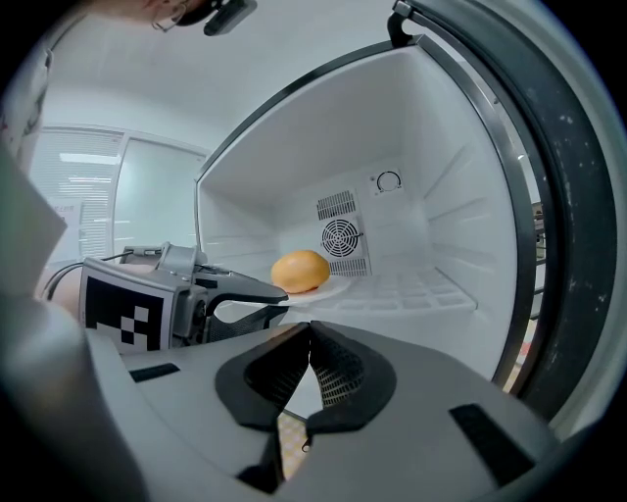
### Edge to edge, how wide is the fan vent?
8.1 centimetres.

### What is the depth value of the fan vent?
31.9 centimetres.

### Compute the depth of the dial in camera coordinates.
25.8 centimetres.

